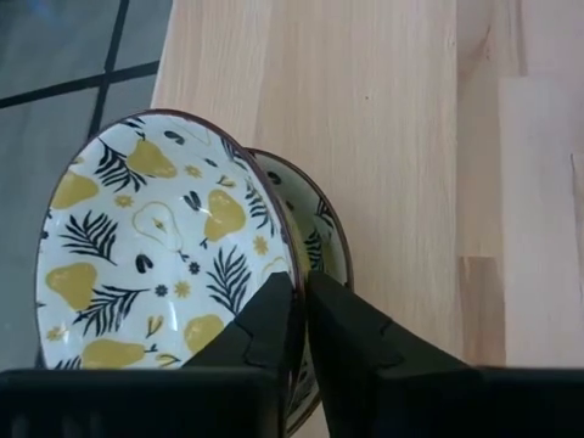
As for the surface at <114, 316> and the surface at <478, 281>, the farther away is the surface at <478, 281>.
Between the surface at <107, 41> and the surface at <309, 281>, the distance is 248.8 centimetres.
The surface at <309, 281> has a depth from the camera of 10.0 centimetres.
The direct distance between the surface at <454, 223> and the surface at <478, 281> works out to 14.8 centimetres.
